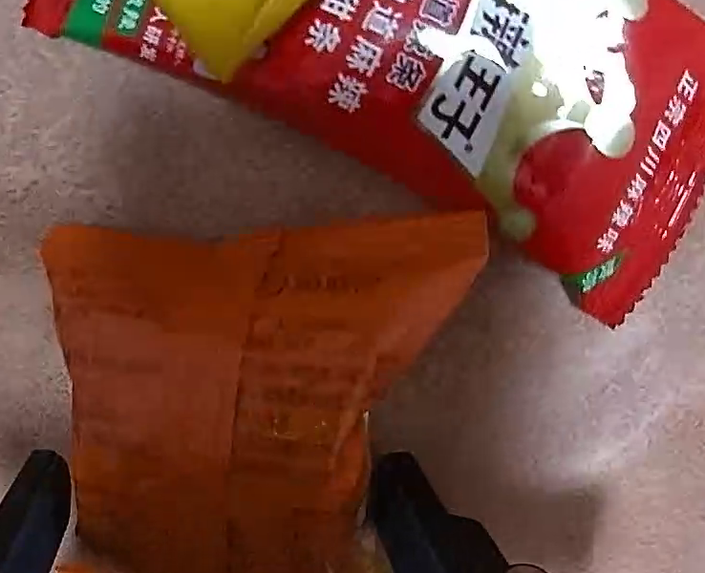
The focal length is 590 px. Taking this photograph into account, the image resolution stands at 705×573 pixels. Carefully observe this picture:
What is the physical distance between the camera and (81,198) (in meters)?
0.10

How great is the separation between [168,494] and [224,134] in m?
0.06

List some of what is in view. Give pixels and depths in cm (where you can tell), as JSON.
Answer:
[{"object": "long red packet", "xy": [463, 63], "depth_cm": 8.3}, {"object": "orange snack packet", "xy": [244, 414]}]

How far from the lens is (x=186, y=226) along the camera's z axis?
0.10 meters

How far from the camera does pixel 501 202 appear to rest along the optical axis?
8.9 cm

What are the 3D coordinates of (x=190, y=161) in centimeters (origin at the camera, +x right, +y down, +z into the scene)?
(-2.6, -2.1, 9.4)

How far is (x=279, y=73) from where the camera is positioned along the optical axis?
85 mm

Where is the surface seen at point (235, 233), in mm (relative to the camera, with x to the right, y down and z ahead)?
(-19, -9, 97)

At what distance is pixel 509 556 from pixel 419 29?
0.329ft

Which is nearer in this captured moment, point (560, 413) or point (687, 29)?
point (687, 29)

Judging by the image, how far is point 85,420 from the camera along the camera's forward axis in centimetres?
9.3

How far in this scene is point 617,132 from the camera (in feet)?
0.27

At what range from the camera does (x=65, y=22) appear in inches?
3.40

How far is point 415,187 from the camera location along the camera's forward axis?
0.300 ft

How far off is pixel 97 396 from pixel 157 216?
0.03 metres

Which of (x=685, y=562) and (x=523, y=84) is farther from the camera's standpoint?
(x=685, y=562)
